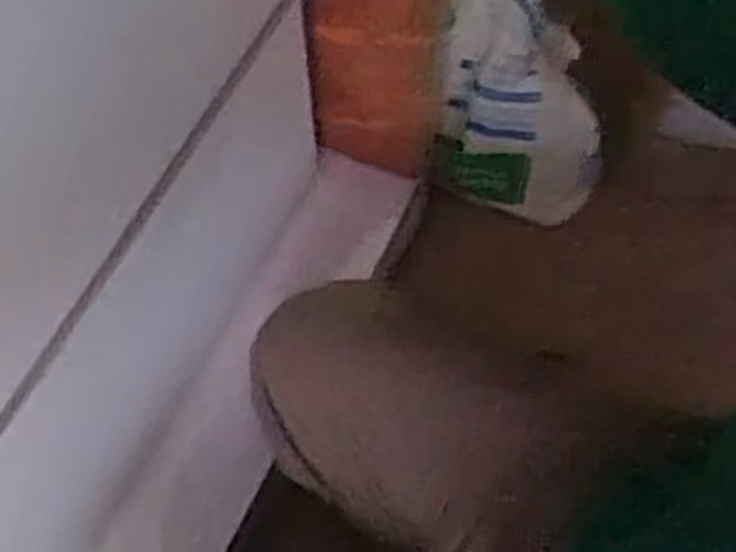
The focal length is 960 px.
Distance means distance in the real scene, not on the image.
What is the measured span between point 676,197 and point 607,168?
95 millimetres

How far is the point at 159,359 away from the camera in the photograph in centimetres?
101.0

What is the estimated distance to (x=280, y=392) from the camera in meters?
0.790

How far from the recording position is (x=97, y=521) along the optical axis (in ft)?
3.096

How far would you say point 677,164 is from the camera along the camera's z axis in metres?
1.135

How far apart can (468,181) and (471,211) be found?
41mm

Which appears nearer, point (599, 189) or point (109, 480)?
point (109, 480)

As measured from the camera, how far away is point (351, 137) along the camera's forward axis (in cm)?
109.6

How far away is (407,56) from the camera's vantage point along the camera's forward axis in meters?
0.963

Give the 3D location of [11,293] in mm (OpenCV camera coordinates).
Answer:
(-273, 14, 723)

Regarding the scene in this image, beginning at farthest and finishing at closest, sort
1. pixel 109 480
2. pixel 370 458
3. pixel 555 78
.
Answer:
pixel 555 78 > pixel 109 480 > pixel 370 458

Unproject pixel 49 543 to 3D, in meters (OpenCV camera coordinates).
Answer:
(-0.304, 0.256, 0.912)

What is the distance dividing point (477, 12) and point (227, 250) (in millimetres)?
374

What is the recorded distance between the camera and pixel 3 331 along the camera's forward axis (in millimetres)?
720

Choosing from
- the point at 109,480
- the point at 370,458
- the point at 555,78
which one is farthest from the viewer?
the point at 555,78

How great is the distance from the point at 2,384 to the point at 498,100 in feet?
1.938

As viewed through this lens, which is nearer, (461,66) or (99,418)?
(99,418)

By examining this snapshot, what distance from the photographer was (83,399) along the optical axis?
3.185 ft

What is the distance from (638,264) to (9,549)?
784mm

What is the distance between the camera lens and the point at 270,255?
1055mm

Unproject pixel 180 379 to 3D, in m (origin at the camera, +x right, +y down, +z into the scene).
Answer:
(-0.199, 0.109, 1.016)

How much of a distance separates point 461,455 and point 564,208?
50.5 centimetres

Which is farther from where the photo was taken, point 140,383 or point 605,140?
point 605,140
